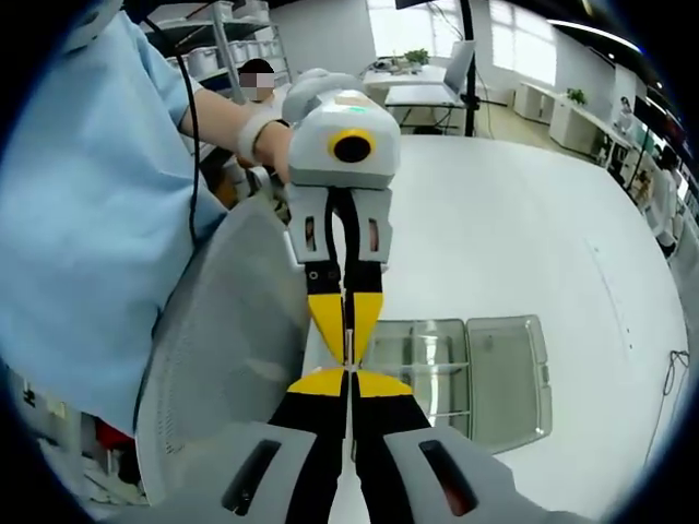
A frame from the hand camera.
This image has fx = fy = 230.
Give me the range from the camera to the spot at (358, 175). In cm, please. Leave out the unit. 15.0
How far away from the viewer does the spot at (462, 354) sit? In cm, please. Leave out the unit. 22.6
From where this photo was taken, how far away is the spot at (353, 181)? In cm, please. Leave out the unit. 15.7
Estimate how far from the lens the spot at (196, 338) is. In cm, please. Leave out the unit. 20.8
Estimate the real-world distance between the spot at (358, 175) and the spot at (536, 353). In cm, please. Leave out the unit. 28.7
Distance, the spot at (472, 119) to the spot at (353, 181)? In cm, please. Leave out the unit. 90.1
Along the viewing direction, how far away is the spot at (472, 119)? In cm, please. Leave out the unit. 69.5
